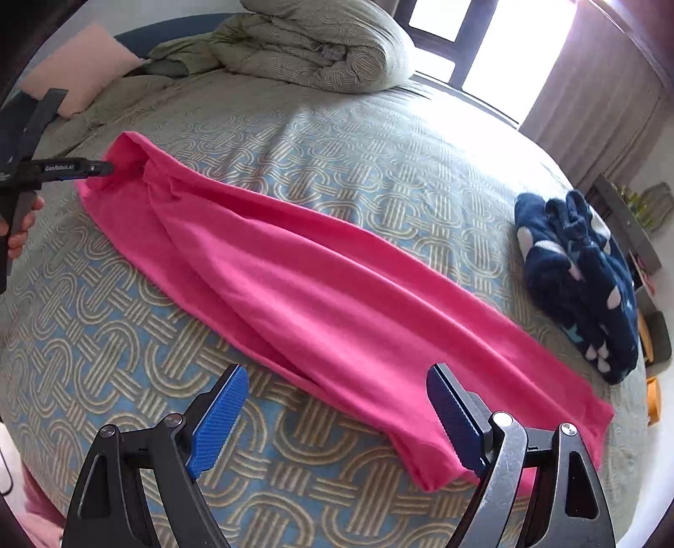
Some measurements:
> Tell me how far into the scene the point at <258, 262> sits, measured from the camera. A rough figure will do. Spell it out.
Two hundred nineteen millimetres.
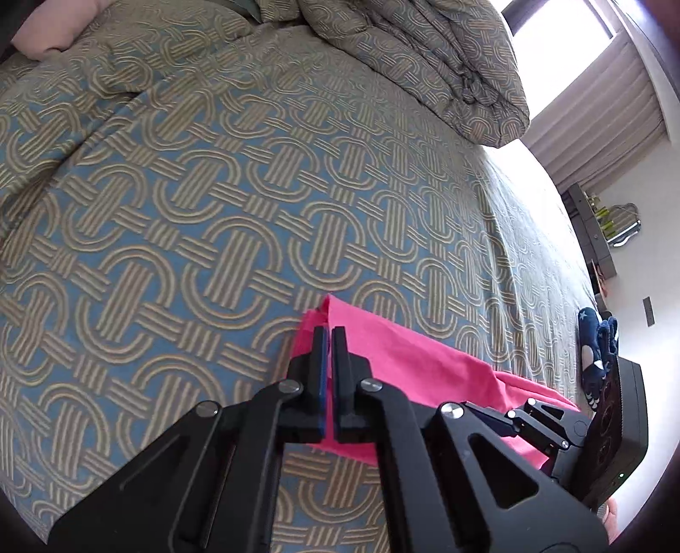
> Tell me how far into the scene the point at <473, 313> sits, measured from the camera. A rough figure will do. Spell it out.
Two hundred seventy-four millimetres.
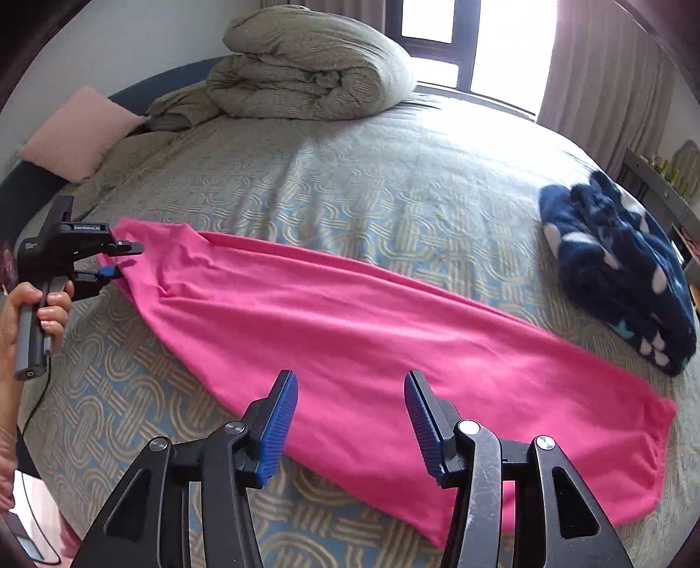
> Tell me how far into the scene the point at <171, 330> sits, measured from the camera. A rough figure will do. Spell it out.
Two hundred twenty-one millimetres.
